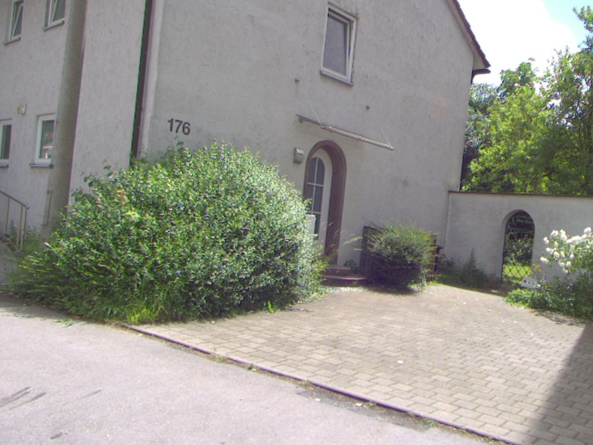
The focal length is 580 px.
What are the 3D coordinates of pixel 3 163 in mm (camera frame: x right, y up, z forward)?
(-6669, 1306, 14391)

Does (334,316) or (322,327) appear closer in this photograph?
(322,327)

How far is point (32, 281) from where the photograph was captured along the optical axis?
24.5ft

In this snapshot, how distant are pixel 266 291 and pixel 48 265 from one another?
268cm

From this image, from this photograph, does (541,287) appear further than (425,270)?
No

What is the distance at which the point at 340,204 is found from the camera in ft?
40.4

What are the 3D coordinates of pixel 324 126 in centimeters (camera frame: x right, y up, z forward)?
(57, 181, 1133)

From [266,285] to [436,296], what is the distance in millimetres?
4373

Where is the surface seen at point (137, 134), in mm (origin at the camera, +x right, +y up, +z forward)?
(-2449, 1324, 9527)

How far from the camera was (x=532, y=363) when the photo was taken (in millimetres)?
6192

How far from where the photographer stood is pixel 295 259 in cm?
860

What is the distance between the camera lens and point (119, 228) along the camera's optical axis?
24.3ft

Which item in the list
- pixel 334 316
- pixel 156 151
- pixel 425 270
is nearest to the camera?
pixel 334 316

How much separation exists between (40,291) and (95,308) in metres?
1.10

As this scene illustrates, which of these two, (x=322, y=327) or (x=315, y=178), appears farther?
(x=315, y=178)

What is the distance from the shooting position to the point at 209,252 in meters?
7.36

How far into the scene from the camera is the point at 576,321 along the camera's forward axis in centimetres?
949

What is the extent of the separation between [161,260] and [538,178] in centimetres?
1247

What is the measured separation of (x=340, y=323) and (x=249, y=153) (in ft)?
9.21

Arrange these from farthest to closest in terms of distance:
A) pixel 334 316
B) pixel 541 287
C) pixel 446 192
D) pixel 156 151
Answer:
pixel 446 192 → pixel 541 287 → pixel 156 151 → pixel 334 316

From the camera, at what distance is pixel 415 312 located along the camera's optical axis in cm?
902

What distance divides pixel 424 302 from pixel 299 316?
3208mm

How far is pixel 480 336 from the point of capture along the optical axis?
758 centimetres
